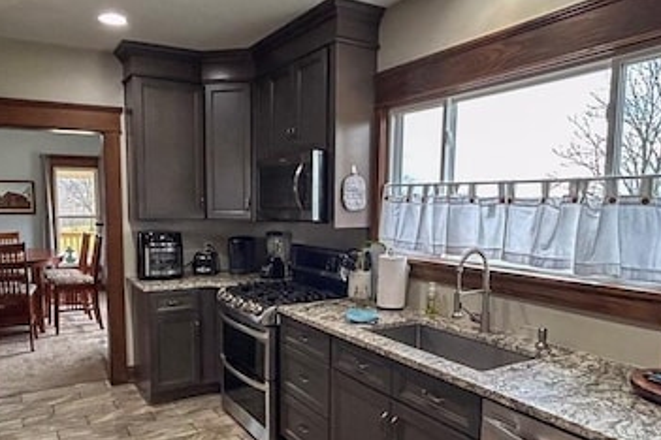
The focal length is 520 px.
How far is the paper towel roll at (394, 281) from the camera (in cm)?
290.4
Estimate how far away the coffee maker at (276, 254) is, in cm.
411.3
